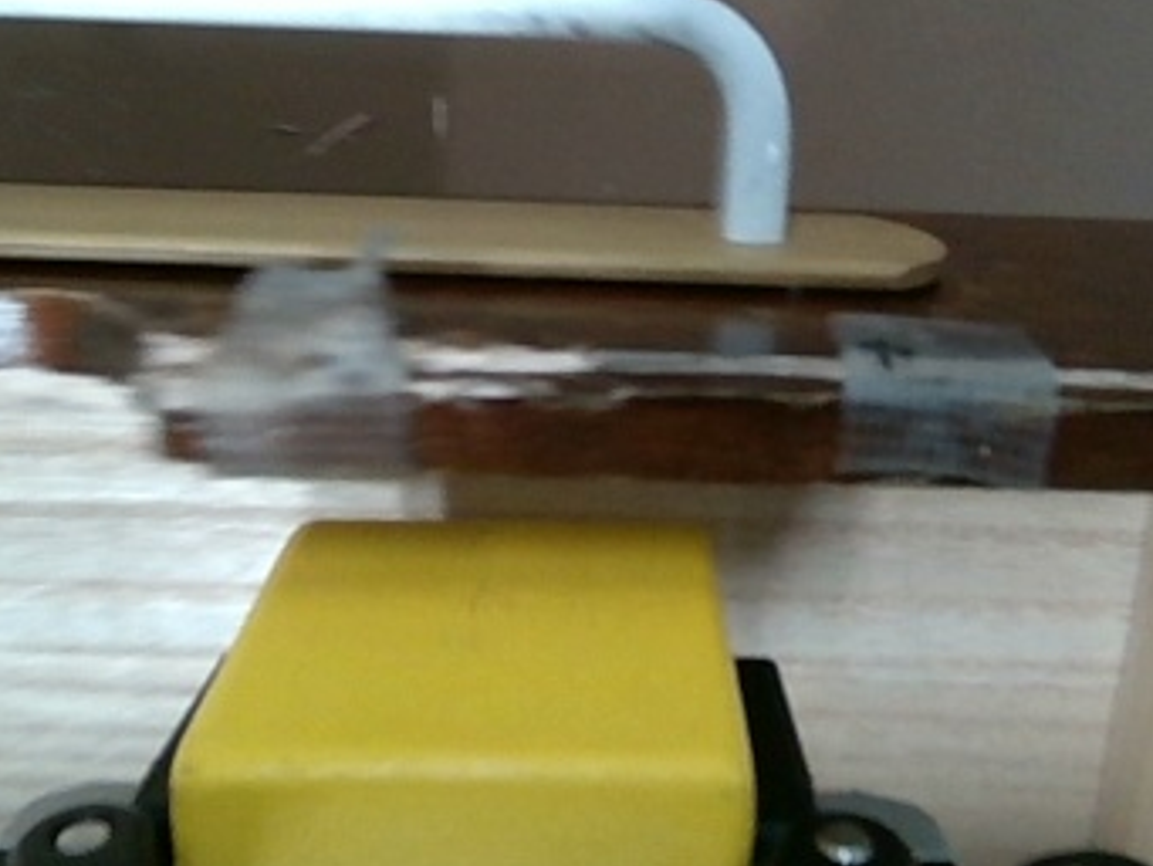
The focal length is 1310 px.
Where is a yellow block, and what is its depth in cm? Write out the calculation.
Position in the image: (461, 772)
Edge pixels: (174, 789), (752, 789)
Apparent size = 752 − 174 = 578 px
True size ≈ 5.0 cm
Distance from the camera = focal length × true size ÷ apparent size = 1310 × 5.0 ÷ 578 = 11.3 cm
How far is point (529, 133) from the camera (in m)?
0.31
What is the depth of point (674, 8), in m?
0.16
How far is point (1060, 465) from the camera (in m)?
0.13
